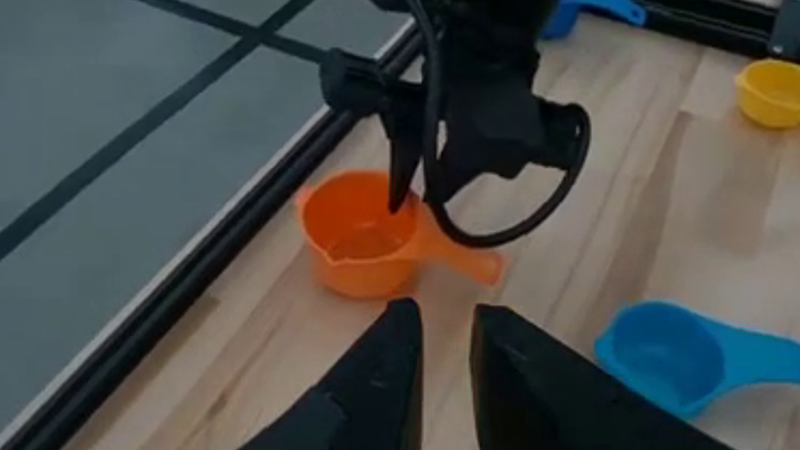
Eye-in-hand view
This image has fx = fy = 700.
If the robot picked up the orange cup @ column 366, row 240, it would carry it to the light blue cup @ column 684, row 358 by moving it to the right in the frame.
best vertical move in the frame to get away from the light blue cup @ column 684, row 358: up
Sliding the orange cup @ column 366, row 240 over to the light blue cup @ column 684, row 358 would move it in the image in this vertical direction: down.
